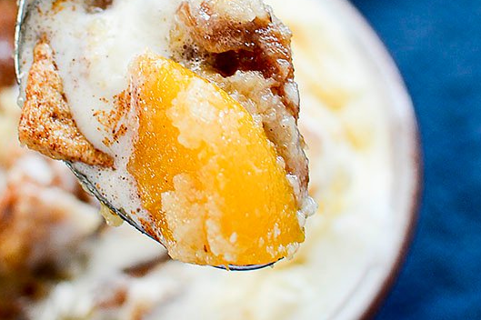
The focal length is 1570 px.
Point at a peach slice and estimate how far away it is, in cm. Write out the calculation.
Location: (207, 172)
Edge pixels: (140, 55), (265, 263)
Size in pixels = √((265 - 140)² + (263 - 55)²) = 243 px
Actual size ≈ 3.8 cm
Depth = focal length × actual size / size in pixels = 1570 × 3.8 / 243 = 24.6 cm
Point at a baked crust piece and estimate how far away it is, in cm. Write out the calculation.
Location: (53, 115)
Edge pixels: (34, 50), (74, 162)
Size in pixels = √((74 - 34)² + (162 - 50)²) = 119 px
Actual size ≈ 1.9 cm
Depth = focal length × actual size / size in pixels = 1570 × 1.9 / 119 = 25.1 cm
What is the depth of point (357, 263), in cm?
29.4
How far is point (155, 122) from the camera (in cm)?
24.7
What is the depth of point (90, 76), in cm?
26.2
